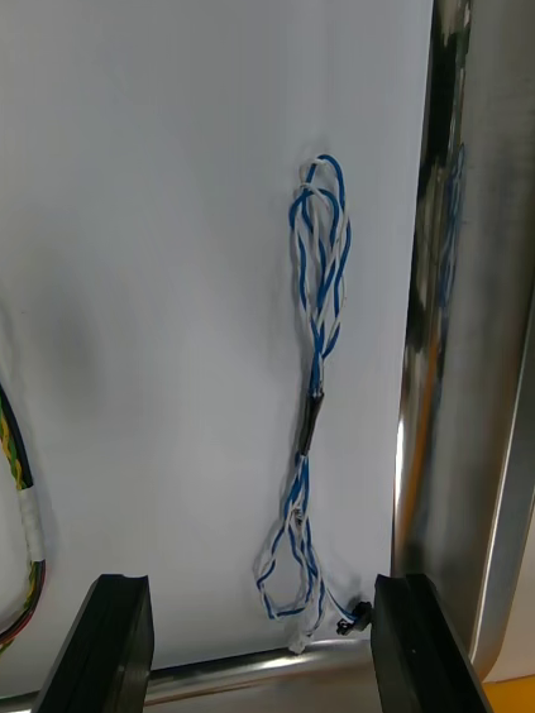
is the camera less than 200 mm away from the metal tray at pixel (477, 322) Answer: Yep.
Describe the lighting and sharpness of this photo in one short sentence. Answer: The photo is dimly lit and slightly soft, with bright reflections on the metal.
Which is closest to the camera between the spot at pixel (159, 597) and the spot at pixel (335, 144)? Use a full sentence. Answer: Comparing how far the spot at pixel (159, 597) and the spot at pixel (335, 144) are from the camera, the nearer is the spot at pixel (335, 144).
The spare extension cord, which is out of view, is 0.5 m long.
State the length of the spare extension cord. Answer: 0.5 m
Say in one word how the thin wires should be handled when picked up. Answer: Gently
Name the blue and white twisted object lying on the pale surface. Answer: a bundled wire cable
